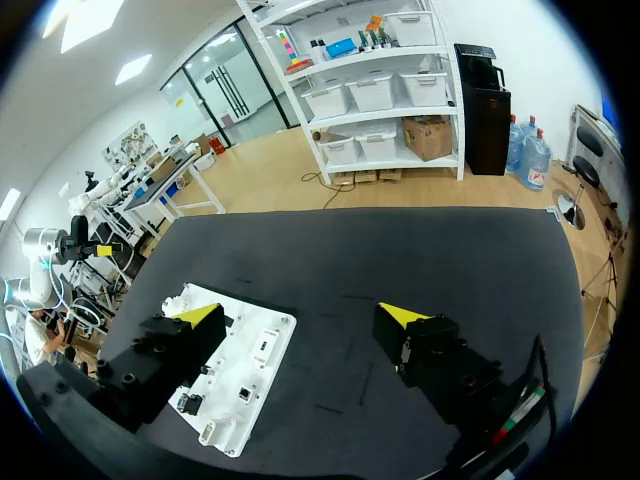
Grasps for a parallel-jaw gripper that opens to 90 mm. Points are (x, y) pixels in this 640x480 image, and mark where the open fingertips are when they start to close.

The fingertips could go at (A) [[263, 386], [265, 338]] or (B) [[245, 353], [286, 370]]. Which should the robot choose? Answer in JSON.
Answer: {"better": "B", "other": "finger_hits_object"}

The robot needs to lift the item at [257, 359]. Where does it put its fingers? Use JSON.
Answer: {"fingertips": [[247, 358], [296, 333]]}

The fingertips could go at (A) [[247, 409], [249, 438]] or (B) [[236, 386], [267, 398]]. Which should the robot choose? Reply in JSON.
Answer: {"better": "B", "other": "misses"}

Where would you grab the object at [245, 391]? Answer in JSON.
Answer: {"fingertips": [[250, 411], [251, 380]]}

